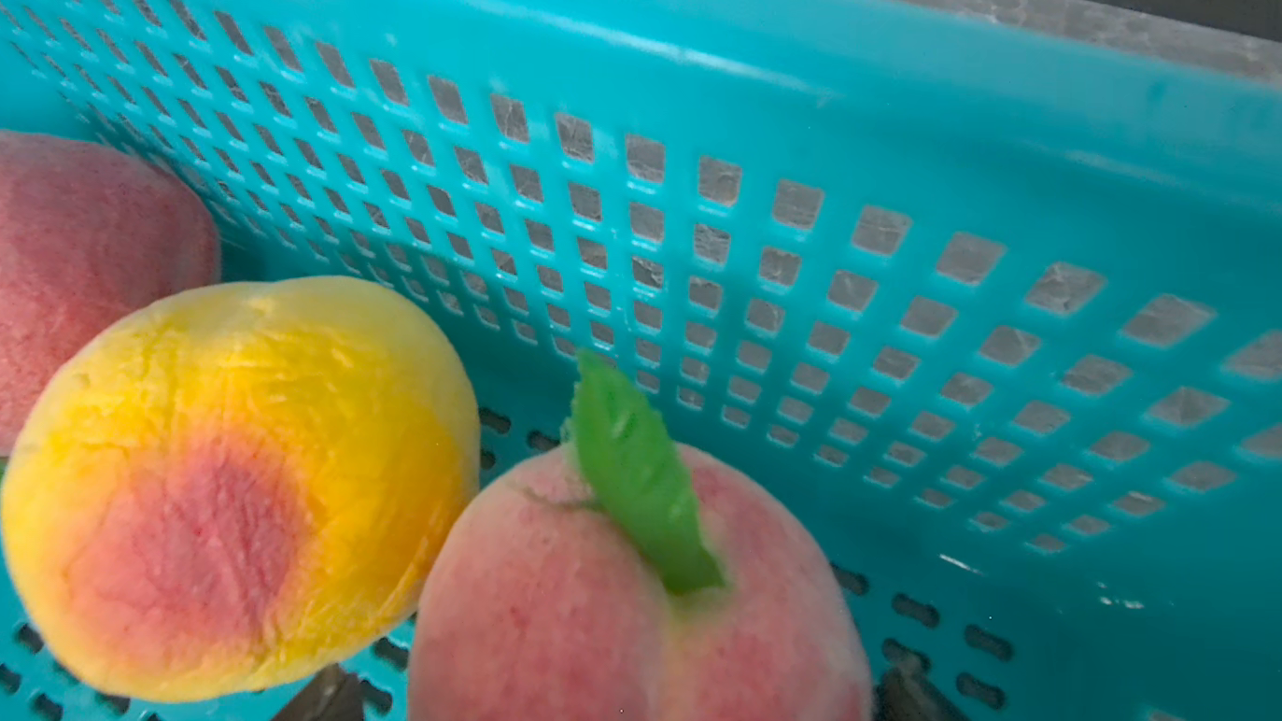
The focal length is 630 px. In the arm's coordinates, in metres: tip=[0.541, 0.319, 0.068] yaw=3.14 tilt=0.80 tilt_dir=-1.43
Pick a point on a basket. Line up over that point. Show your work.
Basket: at (1101, 324)
Where the gripper would land: (622, 635)
Offset right in the image ≈ 0.061 m
Offset up in the image ≈ 0.037 m
Image right, in the arm's axes = (cos(yaw), sin(yaw)) = (cos(3.14), sin(3.14)) = (-1.000, 0.002)
Image up, in the arm's axes = (-sin(yaw), cos(yaw)) = (-0.002, -1.000)
Move = offset right · image right + offset up · image up = 0.061 · (-1.000, 0.002) + 0.037 · (-0.002, -1.000) = (-0.061, -0.037) m
Target = tip + move = (0.541, 0.319) + (-0.061, -0.037) = (0.480, 0.282) m
Distance to move = √((-0.061)² + (-0.037)²) = 0.071 m
Lined up before moving (within 0.02 m)? 0.071 ≥ 0.02, so no
